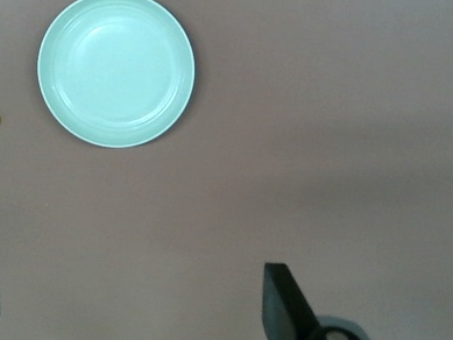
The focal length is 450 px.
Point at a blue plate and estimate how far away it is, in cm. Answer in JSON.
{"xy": [117, 65], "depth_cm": 58.7}
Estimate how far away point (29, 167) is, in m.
0.621
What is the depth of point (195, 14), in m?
0.580
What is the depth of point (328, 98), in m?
0.596
